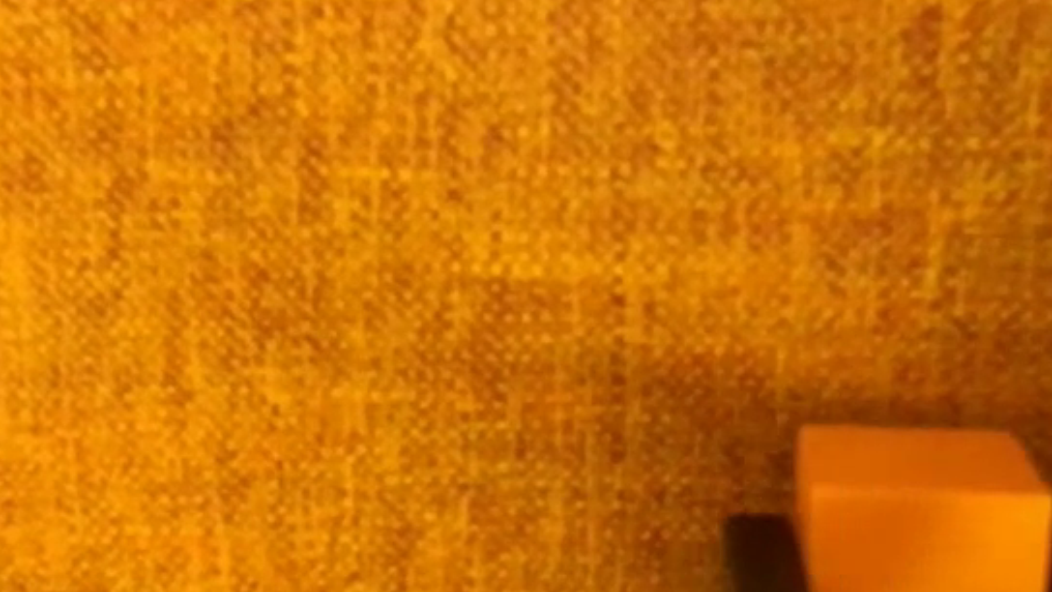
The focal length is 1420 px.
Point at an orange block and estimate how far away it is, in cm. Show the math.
Pixel: (929, 591)
Edge pixels: (803, 571), (1050, 579)
Apparent span = √((1050 - 803)² + (579 - 571)²) = 247 px
Physical span ≈ 2.5 cm
Depth = focal length · physical span / apparent span = 1420 · 2.5 / 247 = 14.4 cm
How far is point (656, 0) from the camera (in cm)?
15.8
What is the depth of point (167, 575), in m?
0.186
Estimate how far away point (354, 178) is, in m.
0.168
